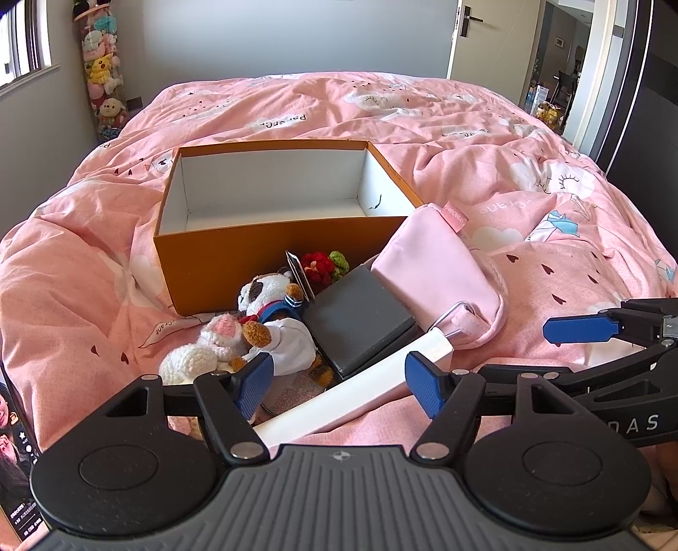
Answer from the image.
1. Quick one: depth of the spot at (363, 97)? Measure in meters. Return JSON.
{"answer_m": 0.843}
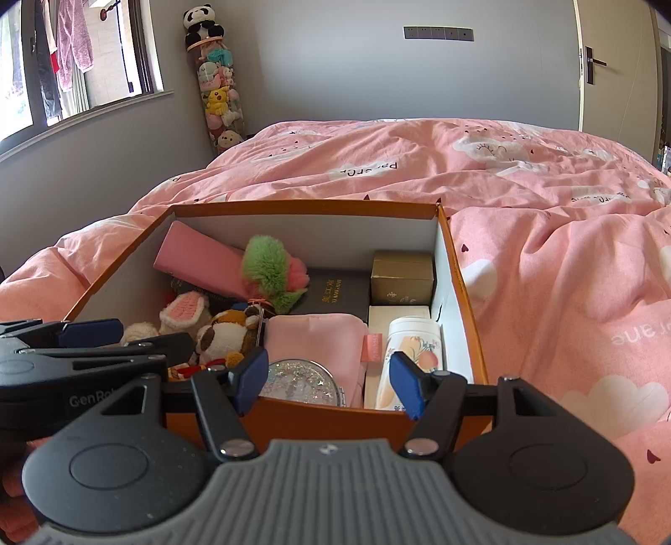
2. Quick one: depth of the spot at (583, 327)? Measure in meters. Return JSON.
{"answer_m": 0.220}
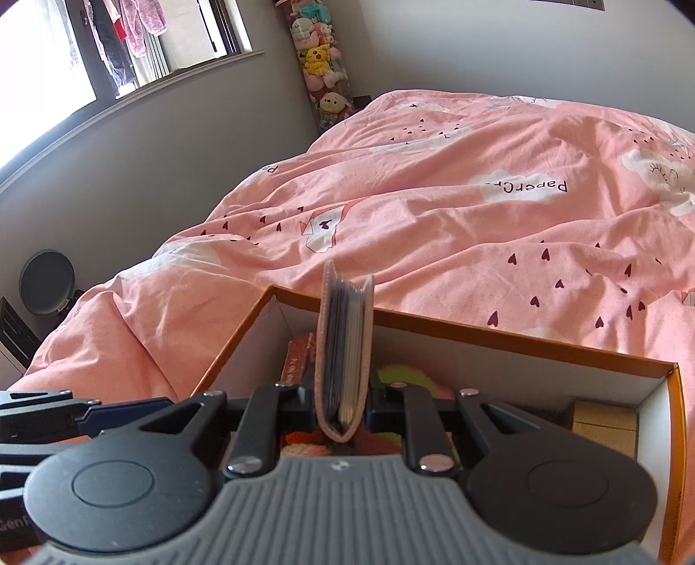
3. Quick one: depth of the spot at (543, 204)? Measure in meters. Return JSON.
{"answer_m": 0.383}
